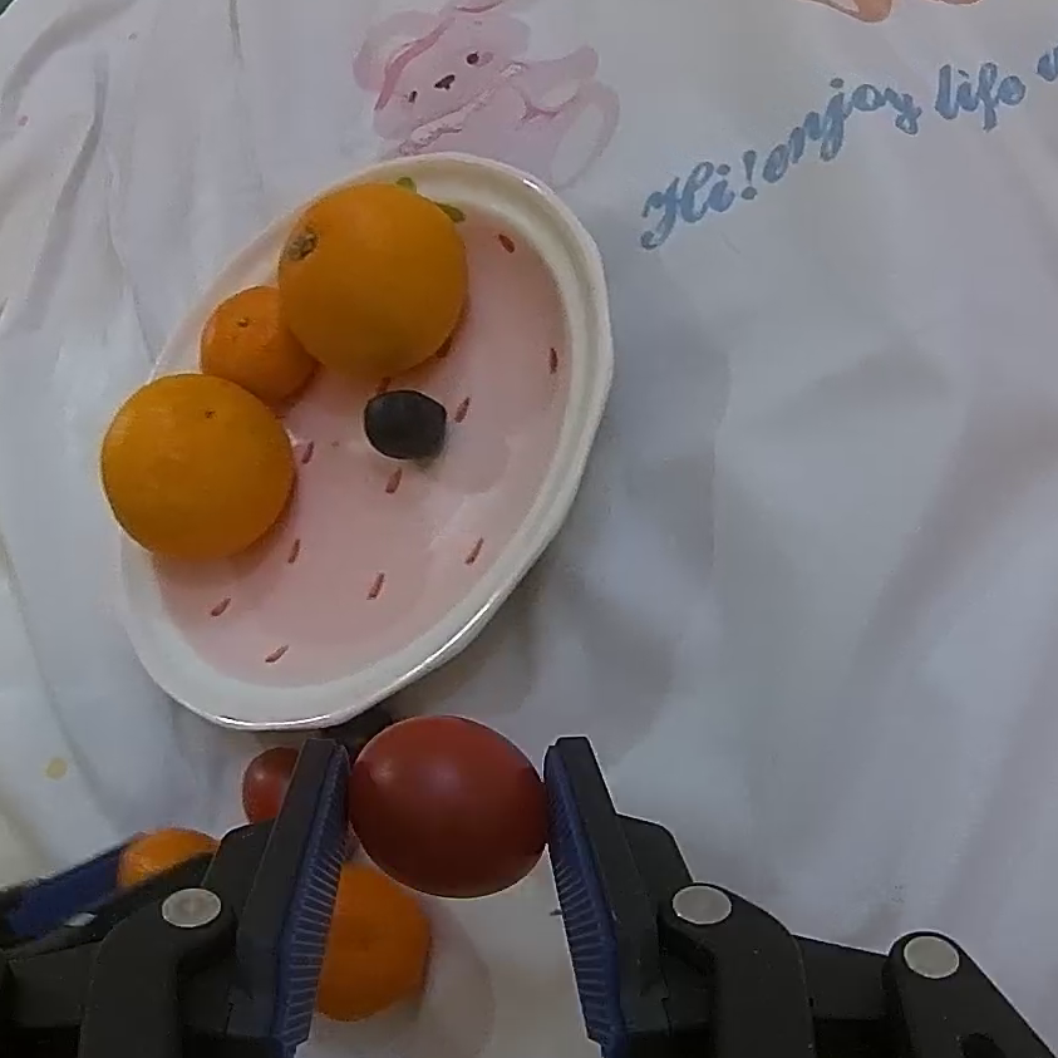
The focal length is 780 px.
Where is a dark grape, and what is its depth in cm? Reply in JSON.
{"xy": [406, 426], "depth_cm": 22.2}
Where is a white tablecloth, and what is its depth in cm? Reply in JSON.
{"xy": [980, 486], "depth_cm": 13.2}
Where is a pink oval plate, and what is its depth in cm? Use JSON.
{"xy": [470, 618], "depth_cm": 18.0}
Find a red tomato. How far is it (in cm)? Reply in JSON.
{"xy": [449, 821], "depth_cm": 10.9}
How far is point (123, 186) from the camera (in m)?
0.37
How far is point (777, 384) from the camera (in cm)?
16.5
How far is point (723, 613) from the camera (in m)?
0.16
